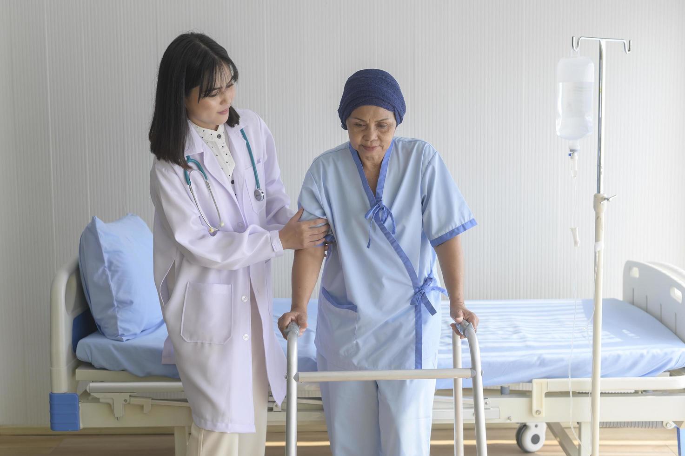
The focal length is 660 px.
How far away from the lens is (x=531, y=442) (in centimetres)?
268

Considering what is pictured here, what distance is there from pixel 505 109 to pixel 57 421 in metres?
2.16

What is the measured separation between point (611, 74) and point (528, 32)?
0.41 metres

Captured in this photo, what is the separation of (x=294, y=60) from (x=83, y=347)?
4.91ft

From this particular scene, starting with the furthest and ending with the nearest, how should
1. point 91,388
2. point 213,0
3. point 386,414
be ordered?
point 213,0, point 91,388, point 386,414

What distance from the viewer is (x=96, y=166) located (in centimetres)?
290

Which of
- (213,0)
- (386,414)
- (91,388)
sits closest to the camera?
(386,414)

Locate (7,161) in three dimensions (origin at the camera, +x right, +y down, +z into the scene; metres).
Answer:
(-1.46, -0.29, 2.88)

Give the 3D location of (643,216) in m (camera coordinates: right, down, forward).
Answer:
(1.36, -0.05, 2.98)

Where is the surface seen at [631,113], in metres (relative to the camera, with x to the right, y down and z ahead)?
(1.29, -0.51, 2.94)

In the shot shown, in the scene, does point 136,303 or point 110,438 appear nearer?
point 136,303

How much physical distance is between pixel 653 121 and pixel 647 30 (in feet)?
1.31

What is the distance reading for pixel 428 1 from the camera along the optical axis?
2.88m

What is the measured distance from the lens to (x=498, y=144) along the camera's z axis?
2.95m

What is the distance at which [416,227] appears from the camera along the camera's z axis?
1.62m

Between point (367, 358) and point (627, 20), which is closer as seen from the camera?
point (367, 358)

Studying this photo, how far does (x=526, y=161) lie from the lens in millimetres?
2963

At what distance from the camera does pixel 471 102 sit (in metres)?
2.93

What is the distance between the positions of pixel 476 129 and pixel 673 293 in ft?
3.50

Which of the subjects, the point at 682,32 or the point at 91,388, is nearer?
the point at 91,388

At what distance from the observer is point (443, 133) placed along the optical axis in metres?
2.94

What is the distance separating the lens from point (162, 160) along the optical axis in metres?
1.69

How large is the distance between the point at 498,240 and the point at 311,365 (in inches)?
51.1
